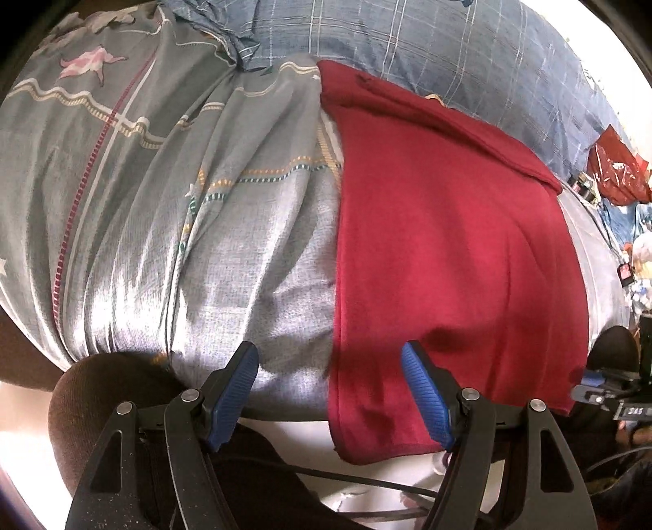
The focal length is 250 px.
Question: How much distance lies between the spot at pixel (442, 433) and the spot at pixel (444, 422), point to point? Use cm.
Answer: About 0.4 cm.

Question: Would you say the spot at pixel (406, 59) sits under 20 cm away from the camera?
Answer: nope

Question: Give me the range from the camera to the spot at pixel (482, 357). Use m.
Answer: About 0.141 m from the camera.

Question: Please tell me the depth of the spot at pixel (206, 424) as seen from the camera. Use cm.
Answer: It's about 6.2 cm away.

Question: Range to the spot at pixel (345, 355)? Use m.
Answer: 0.140 m.

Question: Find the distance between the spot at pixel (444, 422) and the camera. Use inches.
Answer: That's 2.6 in.

